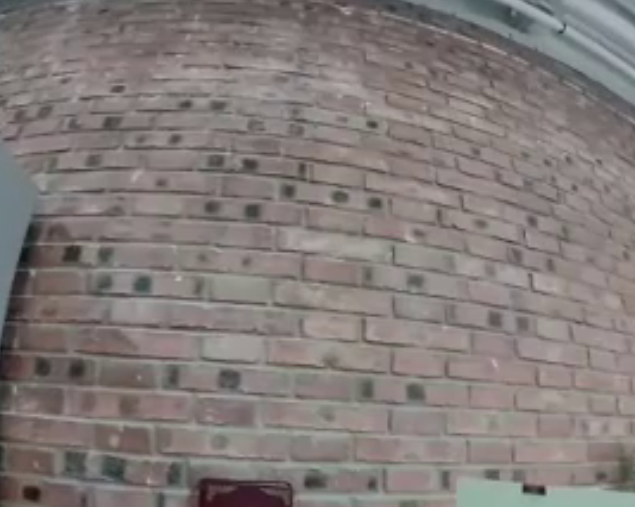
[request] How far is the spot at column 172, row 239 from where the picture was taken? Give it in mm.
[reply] 710
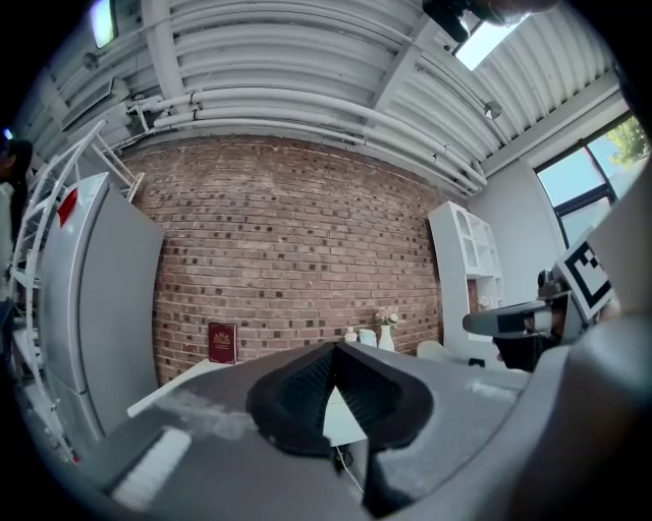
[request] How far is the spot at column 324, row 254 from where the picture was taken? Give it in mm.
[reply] 995
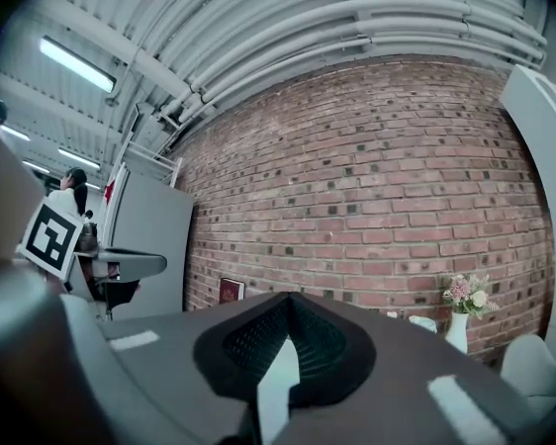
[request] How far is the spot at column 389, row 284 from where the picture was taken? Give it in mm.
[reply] 433
